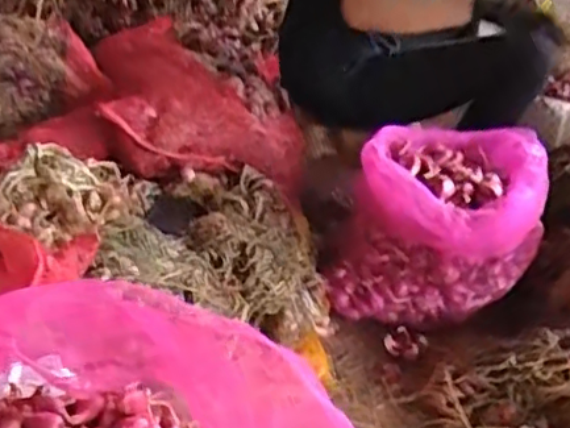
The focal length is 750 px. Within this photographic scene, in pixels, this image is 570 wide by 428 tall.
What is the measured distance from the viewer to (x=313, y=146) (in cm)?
163.7

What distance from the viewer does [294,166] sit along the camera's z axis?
5.063ft

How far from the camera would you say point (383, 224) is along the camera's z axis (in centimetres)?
133.9

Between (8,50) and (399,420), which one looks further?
(8,50)

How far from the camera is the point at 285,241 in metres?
1.373

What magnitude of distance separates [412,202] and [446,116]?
0.415 m

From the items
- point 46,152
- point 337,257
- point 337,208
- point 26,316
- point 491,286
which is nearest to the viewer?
point 26,316

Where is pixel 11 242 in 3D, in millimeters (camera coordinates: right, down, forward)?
(-392, 41, 1051)

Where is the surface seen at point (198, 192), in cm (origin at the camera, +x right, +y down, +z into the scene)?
(-16.4, -4.0, 140.5)

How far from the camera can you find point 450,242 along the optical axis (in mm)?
1293

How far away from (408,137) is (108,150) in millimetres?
553

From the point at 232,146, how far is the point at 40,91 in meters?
0.377

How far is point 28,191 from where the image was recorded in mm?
1103

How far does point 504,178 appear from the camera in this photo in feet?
4.711

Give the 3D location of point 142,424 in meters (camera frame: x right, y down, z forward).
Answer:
(-0.111, 0.165, 0.577)

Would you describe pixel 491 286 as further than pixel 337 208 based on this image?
No

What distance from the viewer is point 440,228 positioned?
128.5cm

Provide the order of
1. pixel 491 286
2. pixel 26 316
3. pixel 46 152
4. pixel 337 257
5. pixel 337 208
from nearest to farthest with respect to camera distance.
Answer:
pixel 26 316, pixel 46 152, pixel 491 286, pixel 337 257, pixel 337 208

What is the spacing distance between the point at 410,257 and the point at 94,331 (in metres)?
0.848

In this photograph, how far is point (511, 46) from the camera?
163.9 cm

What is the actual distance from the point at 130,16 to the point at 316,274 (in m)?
0.917

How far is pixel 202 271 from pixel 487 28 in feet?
2.707

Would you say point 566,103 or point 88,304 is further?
point 566,103
